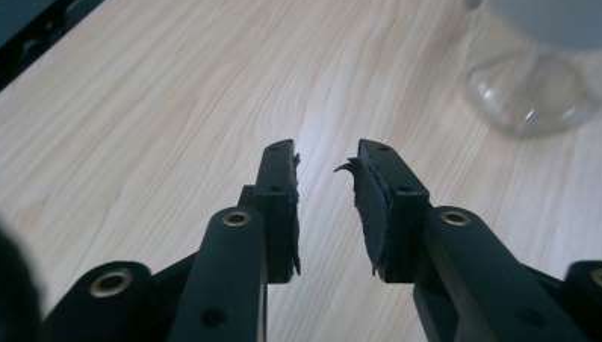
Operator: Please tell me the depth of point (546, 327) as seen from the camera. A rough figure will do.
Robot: 2 inches
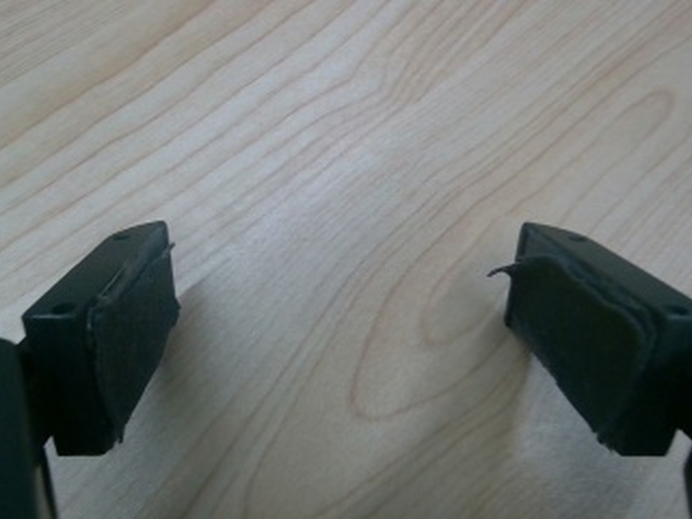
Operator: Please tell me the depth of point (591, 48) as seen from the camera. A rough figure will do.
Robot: 6 inches
